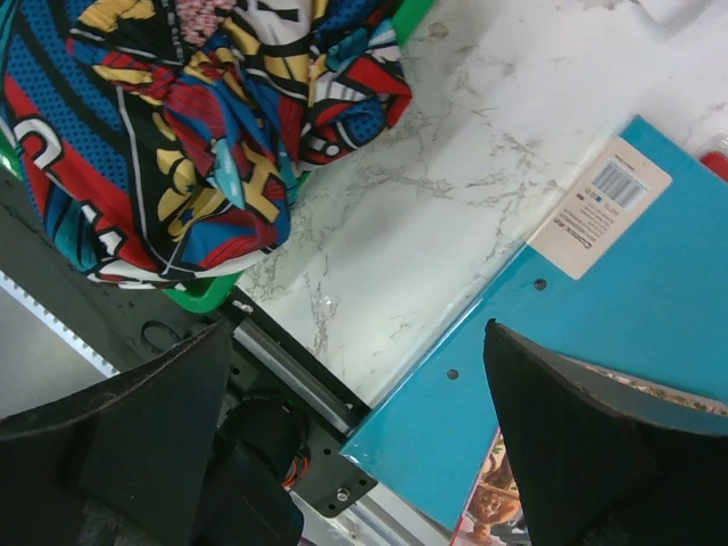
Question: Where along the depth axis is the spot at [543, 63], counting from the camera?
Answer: 0.269 m.

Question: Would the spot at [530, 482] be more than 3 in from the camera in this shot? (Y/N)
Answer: Y.

